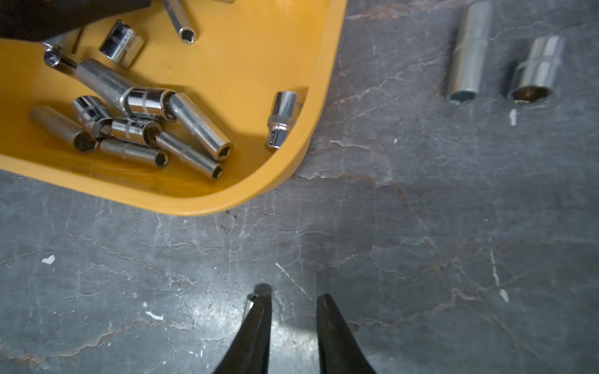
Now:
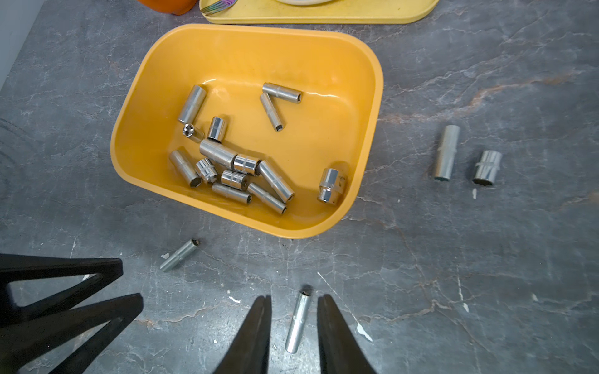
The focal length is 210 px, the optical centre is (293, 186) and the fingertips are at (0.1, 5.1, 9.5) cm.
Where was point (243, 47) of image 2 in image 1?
out of view
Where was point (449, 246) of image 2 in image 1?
[475, 203]
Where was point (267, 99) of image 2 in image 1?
out of view
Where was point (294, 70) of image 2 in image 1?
out of view
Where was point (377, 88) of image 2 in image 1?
out of view
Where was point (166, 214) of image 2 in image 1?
[45, 197]
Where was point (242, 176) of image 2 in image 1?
[146, 123]
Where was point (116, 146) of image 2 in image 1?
out of view
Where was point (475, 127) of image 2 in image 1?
[512, 11]
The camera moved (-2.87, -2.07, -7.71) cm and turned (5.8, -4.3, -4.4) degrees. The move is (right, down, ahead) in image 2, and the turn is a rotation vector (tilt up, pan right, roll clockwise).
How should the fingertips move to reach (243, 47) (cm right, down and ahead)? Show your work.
In image 1: out of view, so can't triangulate
Depth by eye: about 21.9 cm
Right of the camera: about -5.2 cm
Down from the camera: about -13.6 cm
From the fingertips = (right, down, depth) - fingertips = (-5.2, -13.6, 21.9) - (0.1, 5.1, 9.5) = (-5.3, -18.7, 12.4) cm
Is that point where the fingertips would close? no
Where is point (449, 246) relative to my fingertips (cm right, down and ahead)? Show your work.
In image 1: (475, 203)
Lens distortion: small
Corrected for the turn = (475, 203) rotated by (-5.8, 4.3, 4.4) degrees = (505, 243)
Shift in x = 505 - 449 = 56 px
Pixels from centre = 505 - 293 = 212 px
Depth = (focal length * move right - pixels from centre * move ahead) / shift = (210 * (-2.87) - 212 * (-7.71)) / 56 = (-602.7 - (-1634.52)) / 56 = 1031.82 / 56 = 18.4 cm
Right of the camera: about 13.7 cm
Down from the camera: about 4.9 cm
From the fingertips = (right, down, depth) - fingertips = (13.7, 4.9, 18.4) - (0.1, 5.1, 9.5) = (13.6, -0.2, 8.9) cm
Is that point where the fingertips would close? no
